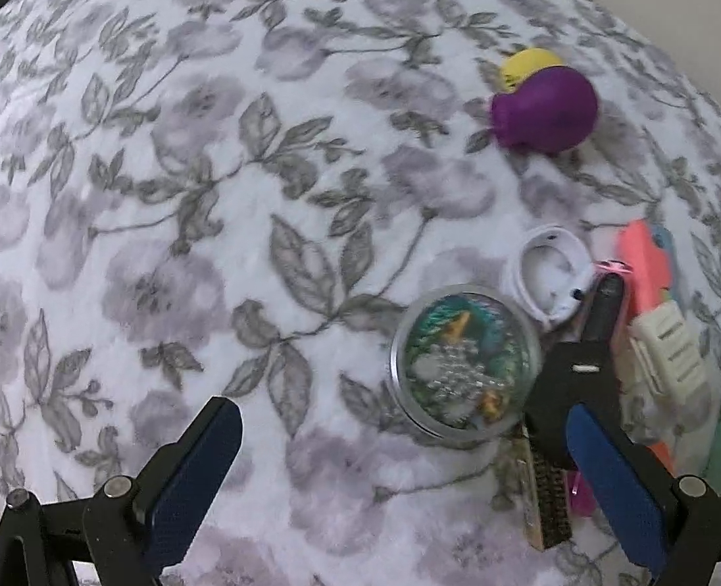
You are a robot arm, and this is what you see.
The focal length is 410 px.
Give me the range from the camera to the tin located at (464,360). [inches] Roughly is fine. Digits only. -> 7
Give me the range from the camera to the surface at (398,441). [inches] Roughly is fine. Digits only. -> 7
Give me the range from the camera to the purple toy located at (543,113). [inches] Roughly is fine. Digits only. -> 8
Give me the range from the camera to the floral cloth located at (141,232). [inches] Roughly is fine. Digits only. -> 8
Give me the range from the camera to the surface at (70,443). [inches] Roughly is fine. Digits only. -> 7
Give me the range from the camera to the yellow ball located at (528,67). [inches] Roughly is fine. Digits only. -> 8
